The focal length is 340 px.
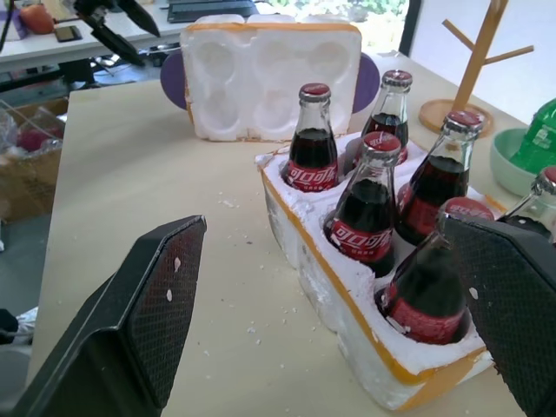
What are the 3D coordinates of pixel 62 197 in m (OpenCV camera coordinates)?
(-0.292, -0.014, 0.468)

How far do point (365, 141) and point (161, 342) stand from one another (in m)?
0.20

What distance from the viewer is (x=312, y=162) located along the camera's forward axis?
32.6 cm

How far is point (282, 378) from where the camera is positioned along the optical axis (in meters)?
0.29

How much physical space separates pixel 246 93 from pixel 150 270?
1.606 ft

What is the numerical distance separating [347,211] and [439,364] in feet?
0.39

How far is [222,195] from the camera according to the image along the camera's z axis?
46.7 cm

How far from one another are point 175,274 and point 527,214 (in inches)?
9.57

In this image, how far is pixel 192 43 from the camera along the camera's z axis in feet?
1.55

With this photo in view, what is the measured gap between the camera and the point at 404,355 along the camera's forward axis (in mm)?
209

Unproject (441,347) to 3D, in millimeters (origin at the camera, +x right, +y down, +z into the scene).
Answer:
(105, 88, 213)

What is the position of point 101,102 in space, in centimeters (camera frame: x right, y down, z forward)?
(-34.7, -21.2, 68.3)

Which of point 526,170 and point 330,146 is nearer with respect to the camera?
point 330,146

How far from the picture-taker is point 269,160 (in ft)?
1.21

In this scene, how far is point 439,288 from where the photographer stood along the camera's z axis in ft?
0.67

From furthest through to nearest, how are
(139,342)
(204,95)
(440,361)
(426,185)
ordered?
1. (204,95)
2. (426,185)
3. (440,361)
4. (139,342)

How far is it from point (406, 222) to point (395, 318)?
0.11 metres

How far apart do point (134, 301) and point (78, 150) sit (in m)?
0.59

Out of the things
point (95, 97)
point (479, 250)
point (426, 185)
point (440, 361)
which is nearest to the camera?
point (479, 250)

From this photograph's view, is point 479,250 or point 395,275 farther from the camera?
point 395,275

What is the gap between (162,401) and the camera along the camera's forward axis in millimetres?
68

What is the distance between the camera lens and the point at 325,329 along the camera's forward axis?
32.4 centimetres

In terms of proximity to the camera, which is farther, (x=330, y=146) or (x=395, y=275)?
(x=330, y=146)
